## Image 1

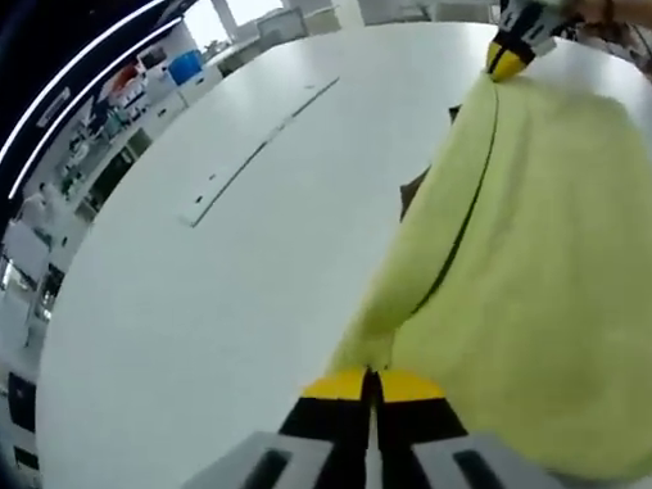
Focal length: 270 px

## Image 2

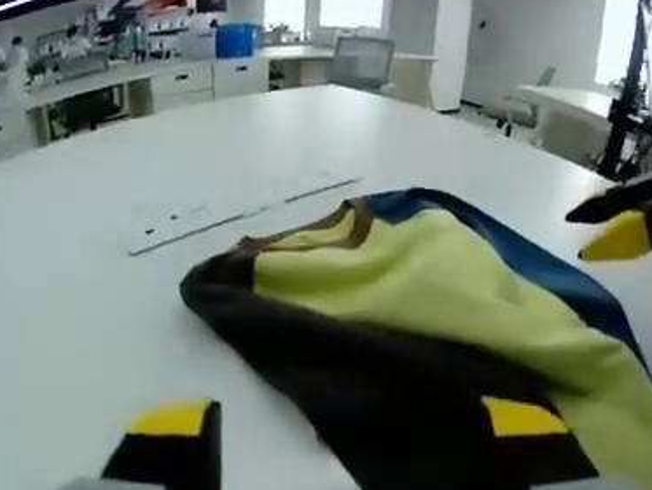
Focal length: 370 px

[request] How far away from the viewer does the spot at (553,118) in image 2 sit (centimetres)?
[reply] 192.6 centimeters
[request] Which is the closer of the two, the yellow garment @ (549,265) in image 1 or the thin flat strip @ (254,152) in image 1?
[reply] the yellow garment
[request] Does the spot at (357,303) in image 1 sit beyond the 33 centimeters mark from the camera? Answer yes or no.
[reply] no
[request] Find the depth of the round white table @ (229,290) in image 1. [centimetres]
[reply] 19.1 centimeters
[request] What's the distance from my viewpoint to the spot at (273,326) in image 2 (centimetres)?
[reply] 21.6 centimeters
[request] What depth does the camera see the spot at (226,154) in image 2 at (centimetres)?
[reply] 54.0 centimeters
